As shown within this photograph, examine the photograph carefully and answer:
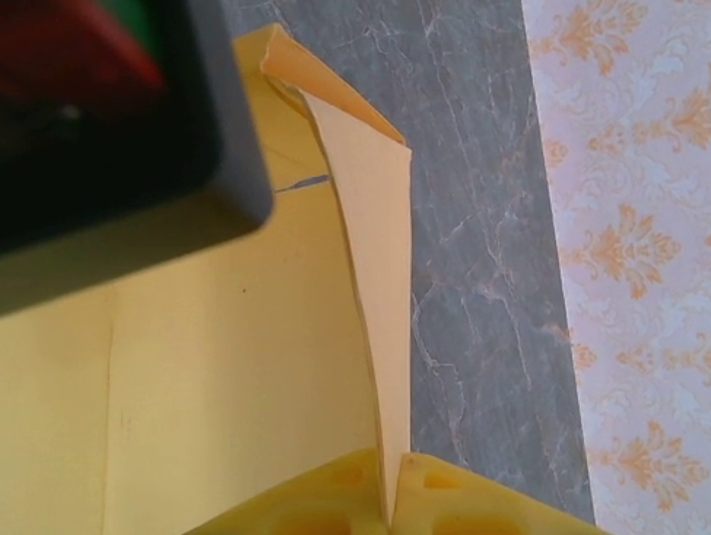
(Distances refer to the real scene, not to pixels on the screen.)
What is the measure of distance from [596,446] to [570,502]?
58 mm

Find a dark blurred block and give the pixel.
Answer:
(72, 94)

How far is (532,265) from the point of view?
0.336 meters

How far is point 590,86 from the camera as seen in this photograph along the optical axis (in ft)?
1.166

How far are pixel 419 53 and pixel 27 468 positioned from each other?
23.3 centimetres

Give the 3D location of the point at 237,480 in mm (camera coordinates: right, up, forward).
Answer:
(-30, -55, 149)

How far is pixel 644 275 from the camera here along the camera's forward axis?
1.144 ft

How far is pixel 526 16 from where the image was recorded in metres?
0.378

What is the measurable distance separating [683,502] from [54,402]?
14.58 inches

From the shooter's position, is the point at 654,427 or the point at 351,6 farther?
the point at 654,427

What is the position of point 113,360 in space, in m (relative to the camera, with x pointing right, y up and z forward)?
(-0.063, -0.024, 0.154)

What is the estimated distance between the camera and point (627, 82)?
339mm

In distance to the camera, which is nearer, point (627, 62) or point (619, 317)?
point (627, 62)

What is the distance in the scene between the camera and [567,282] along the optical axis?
0.383 metres

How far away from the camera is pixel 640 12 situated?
1.072 ft

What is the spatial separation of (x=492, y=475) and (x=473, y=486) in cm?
23.6

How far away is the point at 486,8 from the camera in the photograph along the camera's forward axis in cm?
32.4

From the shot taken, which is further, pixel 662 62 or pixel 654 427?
pixel 654 427
